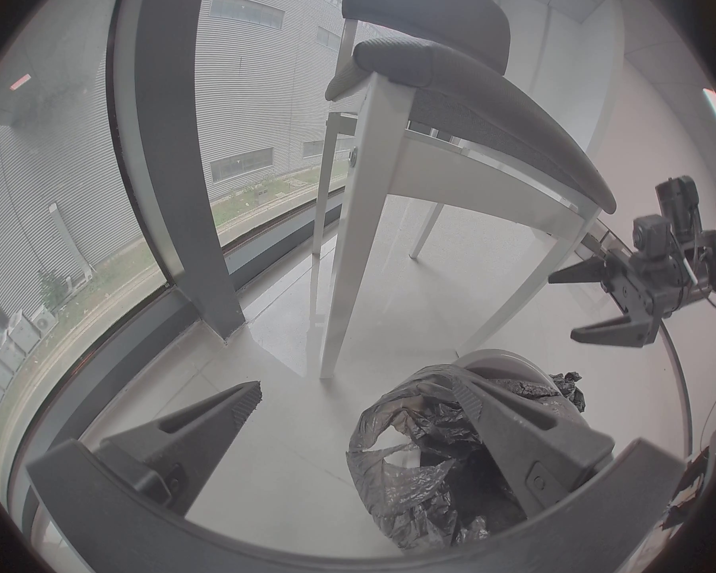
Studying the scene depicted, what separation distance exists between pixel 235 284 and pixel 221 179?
0.243m

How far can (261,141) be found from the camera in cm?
39.2

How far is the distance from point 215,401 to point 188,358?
0.410 meters

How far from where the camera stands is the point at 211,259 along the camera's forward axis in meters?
0.270

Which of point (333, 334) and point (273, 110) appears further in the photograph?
point (273, 110)

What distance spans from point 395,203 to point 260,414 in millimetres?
962

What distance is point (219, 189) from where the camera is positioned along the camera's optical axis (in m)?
0.368

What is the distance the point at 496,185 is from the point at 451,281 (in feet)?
1.793

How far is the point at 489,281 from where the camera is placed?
71.9cm

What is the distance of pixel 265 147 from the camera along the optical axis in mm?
411

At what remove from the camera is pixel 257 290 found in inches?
18.56

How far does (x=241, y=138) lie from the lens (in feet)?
1.132

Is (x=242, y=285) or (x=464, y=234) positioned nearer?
(x=242, y=285)

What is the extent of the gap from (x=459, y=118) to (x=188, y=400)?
550 millimetres

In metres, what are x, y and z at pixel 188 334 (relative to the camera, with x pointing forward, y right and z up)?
(0.361, -0.367, -0.108)

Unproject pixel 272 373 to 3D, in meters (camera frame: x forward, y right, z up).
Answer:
(0.365, -0.166, -0.171)

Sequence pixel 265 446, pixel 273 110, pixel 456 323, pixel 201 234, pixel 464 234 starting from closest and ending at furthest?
1. pixel 201 234
2. pixel 265 446
3. pixel 273 110
4. pixel 456 323
5. pixel 464 234

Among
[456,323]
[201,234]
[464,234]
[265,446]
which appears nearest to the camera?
[201,234]

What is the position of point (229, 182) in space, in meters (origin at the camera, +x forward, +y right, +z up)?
(0.380, -0.289, 0.233)

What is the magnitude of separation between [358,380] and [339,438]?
113 mm

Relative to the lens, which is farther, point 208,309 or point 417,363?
point 417,363

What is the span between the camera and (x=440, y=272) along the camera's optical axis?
669 mm

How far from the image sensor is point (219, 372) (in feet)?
1.103
